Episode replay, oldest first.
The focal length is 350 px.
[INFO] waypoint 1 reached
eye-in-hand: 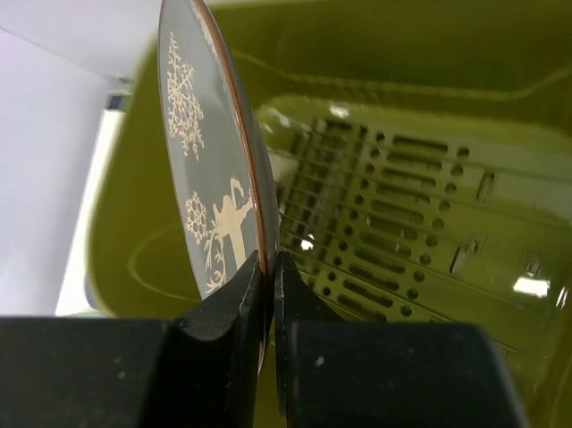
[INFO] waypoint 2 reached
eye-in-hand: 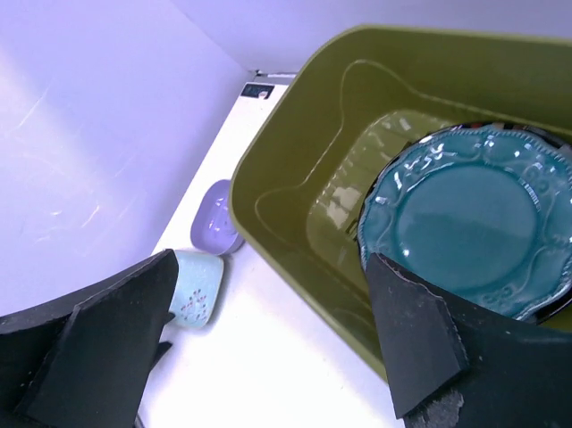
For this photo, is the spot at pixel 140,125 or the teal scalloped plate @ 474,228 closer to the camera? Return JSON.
{"result": "teal scalloped plate @ 474,228"}

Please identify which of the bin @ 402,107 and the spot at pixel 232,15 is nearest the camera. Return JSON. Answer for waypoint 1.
{"result": "spot at pixel 232,15"}

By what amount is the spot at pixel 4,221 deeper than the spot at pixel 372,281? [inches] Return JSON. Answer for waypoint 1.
{"result_in": 12.5}

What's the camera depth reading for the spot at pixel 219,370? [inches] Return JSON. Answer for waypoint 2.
{"result_in": 22.1}

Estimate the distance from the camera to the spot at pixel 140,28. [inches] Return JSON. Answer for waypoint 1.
{"result_in": 18.9}

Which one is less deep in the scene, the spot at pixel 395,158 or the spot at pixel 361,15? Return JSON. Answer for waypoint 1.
{"result": "spot at pixel 361,15"}

